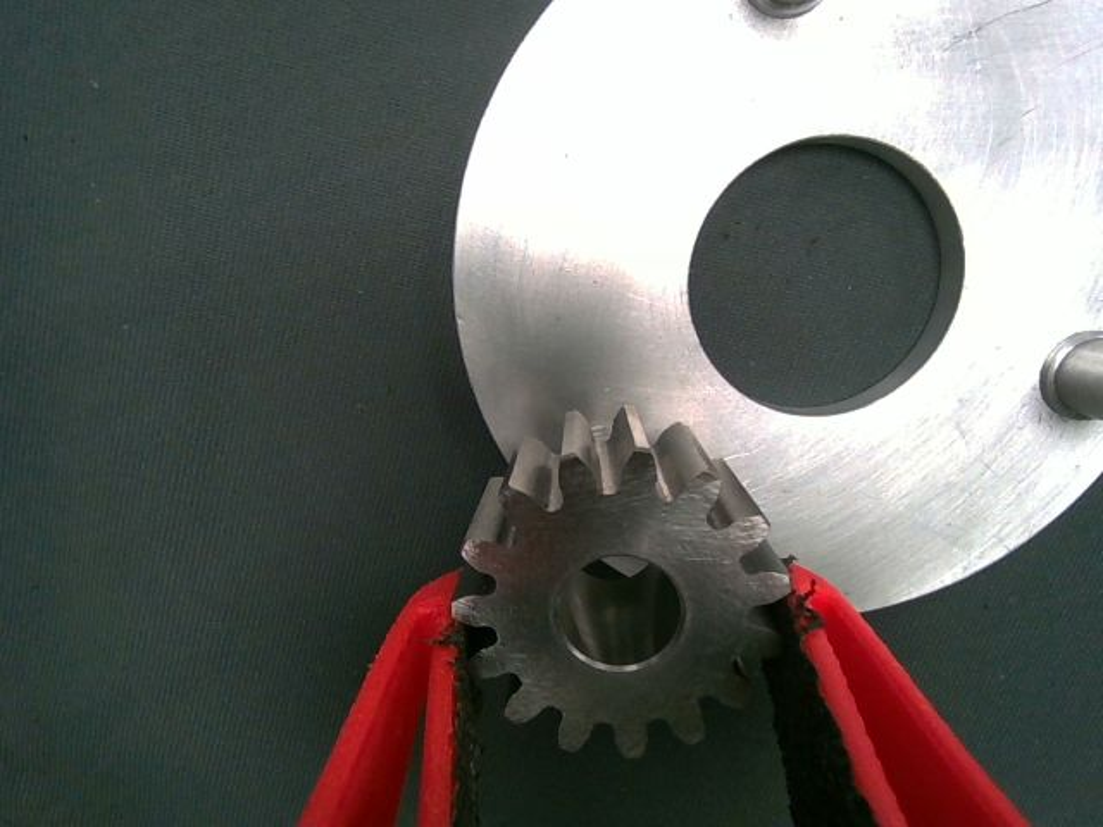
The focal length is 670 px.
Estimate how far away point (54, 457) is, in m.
0.14
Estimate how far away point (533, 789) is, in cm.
15.6
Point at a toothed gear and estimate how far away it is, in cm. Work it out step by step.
Pixel: (623, 500)
Endpoints: (476, 515), (758, 652)
Span in pixels = sqrt((758 - 476)^2 + (652 - 515)^2) = 314 px
Real span ≈ 3.9 cm
Depth = focal length * real span / span in pixels = 670 * 3.9 / 314 = 8.3 cm
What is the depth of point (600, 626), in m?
0.09
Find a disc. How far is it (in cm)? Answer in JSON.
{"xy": [633, 107], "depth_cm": 11.6}
